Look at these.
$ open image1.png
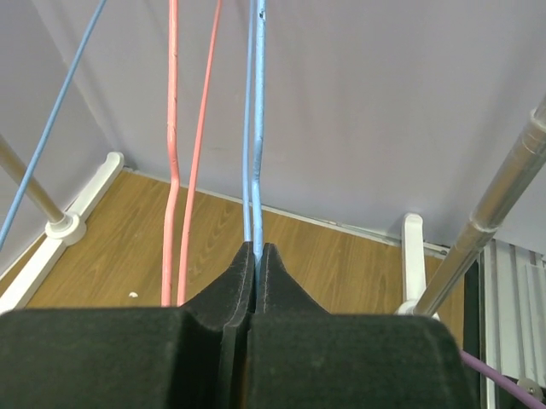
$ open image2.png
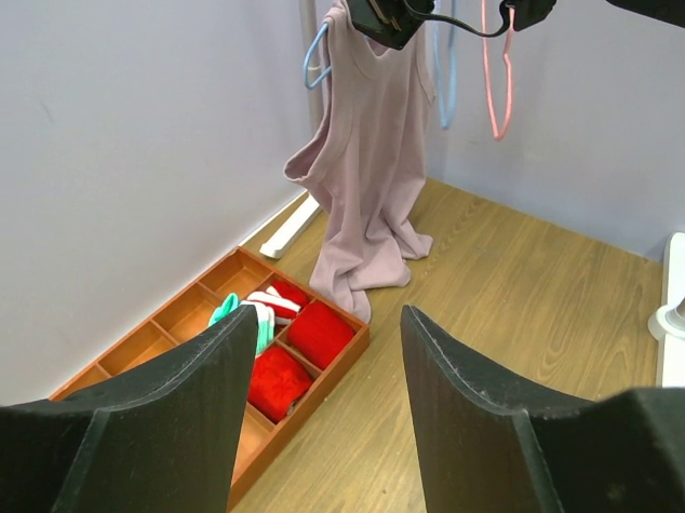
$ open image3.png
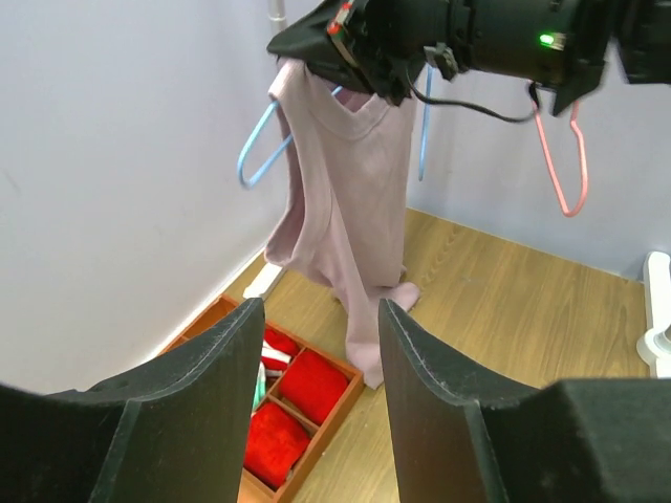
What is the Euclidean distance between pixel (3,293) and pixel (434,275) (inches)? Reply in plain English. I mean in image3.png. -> The Euclidean distance from pixel (3,293) to pixel (434,275) measures 23.1in.
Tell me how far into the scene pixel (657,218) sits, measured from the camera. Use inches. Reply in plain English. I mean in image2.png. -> The photo places pixel (657,218) at a depth of 26.5in.
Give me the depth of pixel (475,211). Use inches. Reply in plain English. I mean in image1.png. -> Seen from the camera, pixel (475,211) lies at a depth of 10.9in.
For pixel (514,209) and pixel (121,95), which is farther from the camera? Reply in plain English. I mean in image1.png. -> Measured from the camera, the farther of pixel (514,209) and pixel (121,95) is pixel (121,95).
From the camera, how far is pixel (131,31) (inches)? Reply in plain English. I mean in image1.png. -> Along the camera's viewing axis, pixel (131,31) is 18.6in out.
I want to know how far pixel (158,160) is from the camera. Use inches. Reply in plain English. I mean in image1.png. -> From the look of it, pixel (158,160) is 27.1in from the camera.
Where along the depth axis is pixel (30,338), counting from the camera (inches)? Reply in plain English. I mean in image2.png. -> The camera is separated from pixel (30,338) by 20.5in.
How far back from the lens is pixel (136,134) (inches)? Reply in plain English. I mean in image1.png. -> The distance from the camera to pixel (136,134) comes out to 25.4in.
